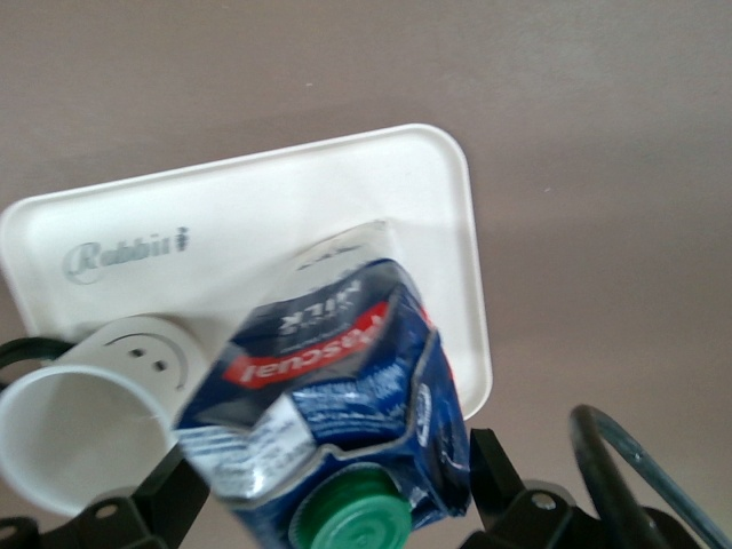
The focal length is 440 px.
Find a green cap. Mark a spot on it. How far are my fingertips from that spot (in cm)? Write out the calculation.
Where the fingertips would meet: pixel (339, 437), depth ≈ 16.4 cm
Green cap: pixel (352, 512), depth ≈ 10.6 cm
Ahead = object depth - fingertip depth = 10.6 - 16.4 = -5.8 cm
Right of the fingertips ≈ 0.7 cm
Down from the fingertips ≈ -0.3 cm
Distance = √(ahead² + right² + down²) = √((-5.8)² + 0.7² + (-0.3)²) = 5.8 cm
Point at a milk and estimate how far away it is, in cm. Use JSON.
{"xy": [337, 400], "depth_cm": 11.1}
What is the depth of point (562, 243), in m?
0.31
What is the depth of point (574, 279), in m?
0.32
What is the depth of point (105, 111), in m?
0.27
